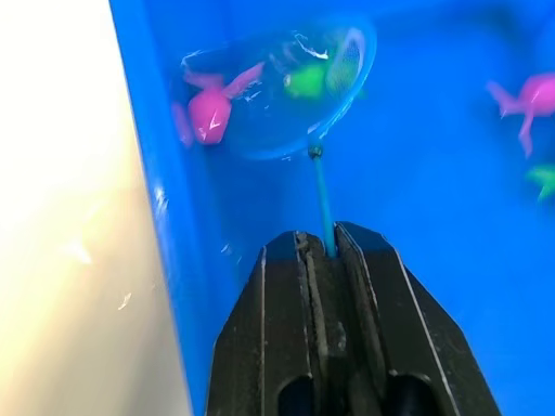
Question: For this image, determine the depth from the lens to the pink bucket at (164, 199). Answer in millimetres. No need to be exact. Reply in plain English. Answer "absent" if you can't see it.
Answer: absent

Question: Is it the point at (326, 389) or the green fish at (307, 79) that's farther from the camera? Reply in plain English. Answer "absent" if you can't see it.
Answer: That would be the green fish at (307, 79).

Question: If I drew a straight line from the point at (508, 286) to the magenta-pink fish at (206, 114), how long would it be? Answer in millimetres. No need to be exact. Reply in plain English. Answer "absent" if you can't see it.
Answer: Around 142 mm, point to point.

